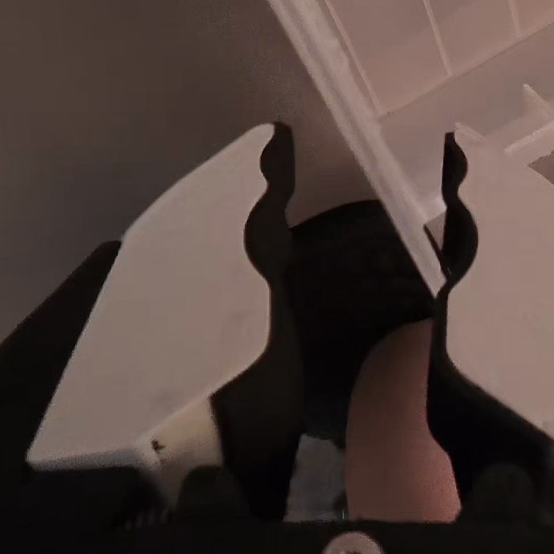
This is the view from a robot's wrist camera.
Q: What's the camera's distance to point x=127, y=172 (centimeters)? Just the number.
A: 22.8
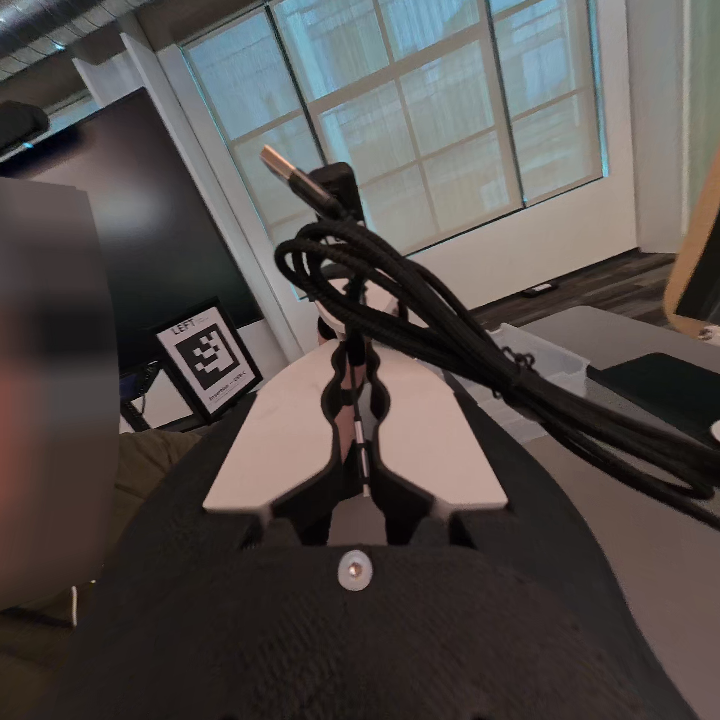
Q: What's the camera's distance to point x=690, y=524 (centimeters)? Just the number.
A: 28.7
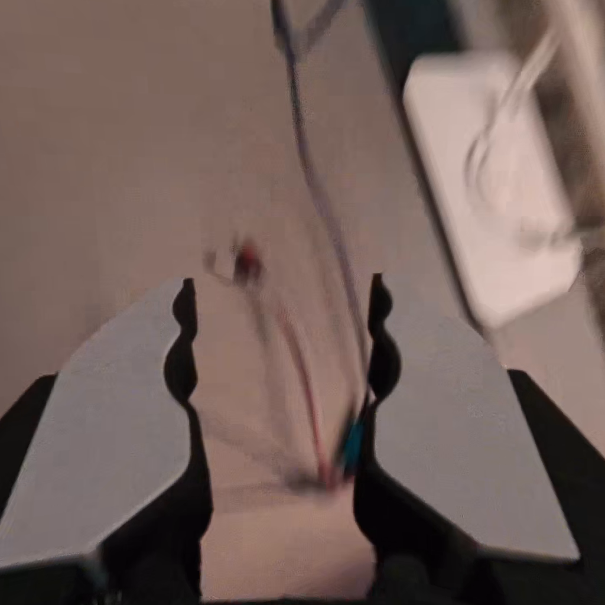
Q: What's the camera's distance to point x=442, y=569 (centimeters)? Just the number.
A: 6.6
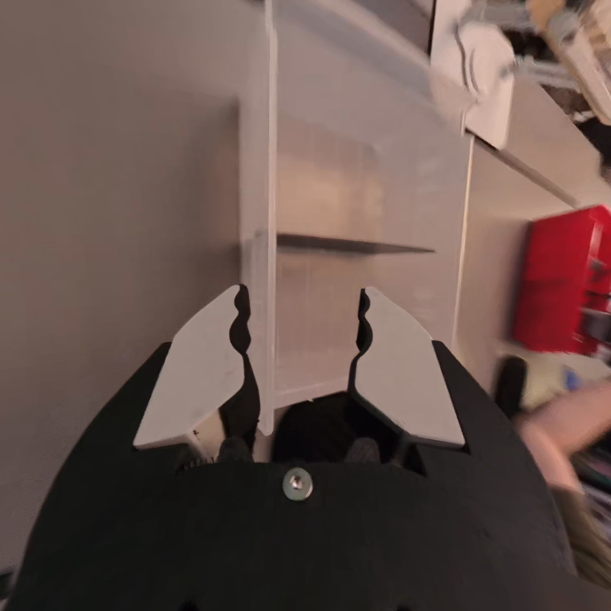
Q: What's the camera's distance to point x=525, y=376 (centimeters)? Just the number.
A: 59.8
